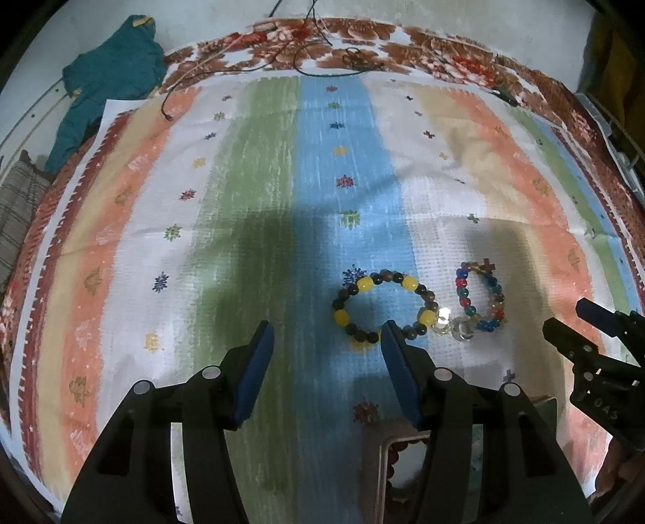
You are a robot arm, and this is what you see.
Compared to point (165,293), how much farther from the lens is point (459,141)?
=> 10.6 cm
Answer this for the image: point (165,121) closer to the camera than point (238,248)? Answer yes or no.
=> no
How much is the distance from point (351,180) to point (319,313)?
=> 14.9 cm
So how far away from us is point (319,313) in this picture?
=> 19.6 cm
Can you tell if point (259,469) is more than 6 cm away from the camera? Answer yes or no.
=> yes
Give an estimate of the distance between point (459,141) and point (238,248).
=> 34.0 cm
From this vantage point, how far off is point (351,180)?
=> 25.8 cm
how far point (259,469) from point (165,293)
=> 17.3 cm
